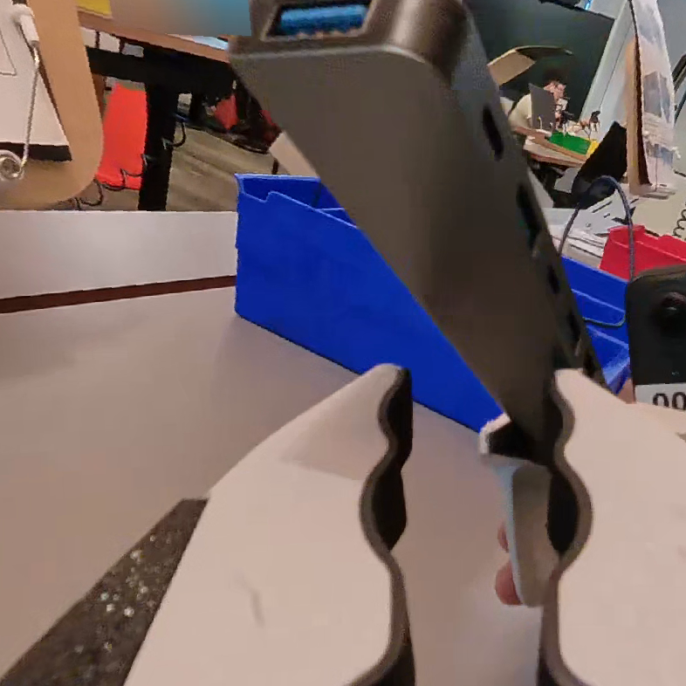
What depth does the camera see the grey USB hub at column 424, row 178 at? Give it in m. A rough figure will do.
The depth is 0.10 metres.

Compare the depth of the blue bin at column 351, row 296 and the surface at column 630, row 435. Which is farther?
The blue bin at column 351, row 296 is farther.

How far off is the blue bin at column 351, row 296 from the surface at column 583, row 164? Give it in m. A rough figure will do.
The distance is about 4.42 metres.

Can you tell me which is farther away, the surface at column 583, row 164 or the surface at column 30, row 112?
The surface at column 583, row 164 is deeper.

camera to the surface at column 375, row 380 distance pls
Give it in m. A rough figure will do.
Roughly 0.12 metres from the viewpoint.

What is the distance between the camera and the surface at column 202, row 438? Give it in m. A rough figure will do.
Estimated at 0.40 metres.

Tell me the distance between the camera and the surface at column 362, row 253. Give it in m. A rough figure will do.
The camera is 0.49 metres from the surface at column 362, row 253.

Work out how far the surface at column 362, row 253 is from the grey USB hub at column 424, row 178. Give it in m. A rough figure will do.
Approximately 0.39 metres.

